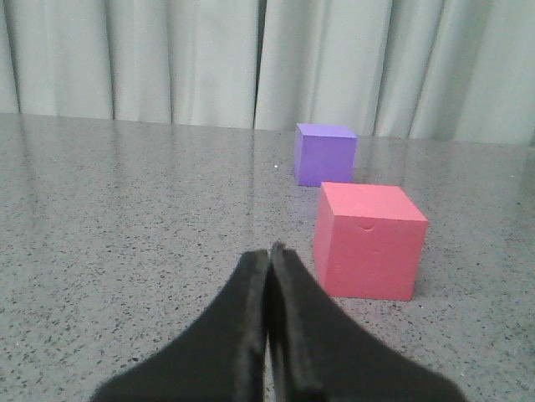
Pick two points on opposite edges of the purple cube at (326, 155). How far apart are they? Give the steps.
Actual size ≈ 6.9 cm
Endpoints: (294, 154), (354, 157)
Size in pixels = √((354 - 294)² + (157 - 154)²) = 60 px
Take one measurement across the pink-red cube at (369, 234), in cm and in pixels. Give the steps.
Actual size ≈ 8.2 cm
Endpoints: (366, 297), (373, 185)
Size in pixels = √((373 - 366)² + (297 - 185)²) = 112 px
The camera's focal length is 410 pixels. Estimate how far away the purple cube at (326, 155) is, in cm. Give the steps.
Distance from the camera = focal length · actual size / size in pixels = 410 · 6.9 / 60 = 47.1 cm
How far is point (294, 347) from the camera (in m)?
0.07
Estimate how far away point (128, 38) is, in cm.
64.7
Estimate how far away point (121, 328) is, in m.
0.24
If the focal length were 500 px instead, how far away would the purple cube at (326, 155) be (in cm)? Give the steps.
Distance from the camera = focal length · actual size / size in pixels = 500 · 6.9 / 60 = 57.5 cm
